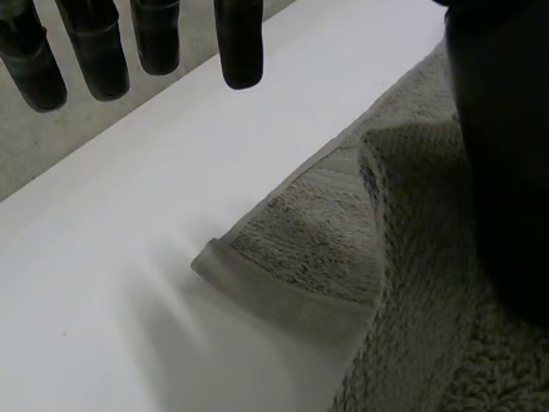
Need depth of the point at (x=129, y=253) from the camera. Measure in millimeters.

296 millimeters, roughly.

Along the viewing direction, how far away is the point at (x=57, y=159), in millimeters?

Roughly 587 millimeters.

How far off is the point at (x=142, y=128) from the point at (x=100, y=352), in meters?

About 0.342 meters apart.

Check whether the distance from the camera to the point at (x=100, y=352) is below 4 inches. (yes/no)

no

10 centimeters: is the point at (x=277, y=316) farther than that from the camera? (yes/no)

yes

